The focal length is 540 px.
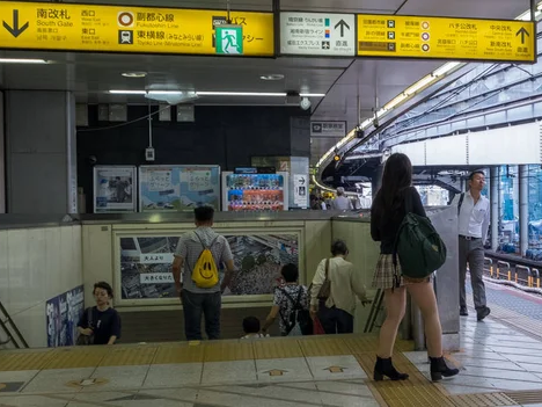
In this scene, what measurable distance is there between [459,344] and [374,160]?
31717 millimetres

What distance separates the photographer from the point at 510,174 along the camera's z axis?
25.8m

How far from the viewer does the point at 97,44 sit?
4.73 m

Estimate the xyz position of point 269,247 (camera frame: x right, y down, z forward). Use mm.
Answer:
(-25, 629, 7786)

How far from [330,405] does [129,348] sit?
1.94m

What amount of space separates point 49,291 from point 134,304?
61.7 inches

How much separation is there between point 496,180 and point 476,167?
4.03 metres

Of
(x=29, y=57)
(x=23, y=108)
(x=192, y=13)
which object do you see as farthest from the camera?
(x=23, y=108)

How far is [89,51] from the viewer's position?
475 centimetres

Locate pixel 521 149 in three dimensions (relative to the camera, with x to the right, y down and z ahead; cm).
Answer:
(812, -176, 1757)

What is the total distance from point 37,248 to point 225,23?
122 inches

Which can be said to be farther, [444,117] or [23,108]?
[444,117]

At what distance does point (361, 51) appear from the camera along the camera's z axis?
16.9 ft

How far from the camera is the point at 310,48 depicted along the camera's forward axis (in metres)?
5.07

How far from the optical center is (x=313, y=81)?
826 cm

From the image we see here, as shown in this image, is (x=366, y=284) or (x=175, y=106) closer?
(x=366, y=284)

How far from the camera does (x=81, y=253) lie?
737 centimetres

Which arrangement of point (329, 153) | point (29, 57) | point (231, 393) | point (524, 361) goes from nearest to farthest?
point (231, 393) < point (524, 361) < point (29, 57) < point (329, 153)

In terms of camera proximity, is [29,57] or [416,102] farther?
[416,102]

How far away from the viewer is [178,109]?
33.6ft

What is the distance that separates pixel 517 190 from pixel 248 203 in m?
21.8

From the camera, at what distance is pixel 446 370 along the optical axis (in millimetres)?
3366

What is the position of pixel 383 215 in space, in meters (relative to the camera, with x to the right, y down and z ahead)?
(0.71, 0.07, 3.42)
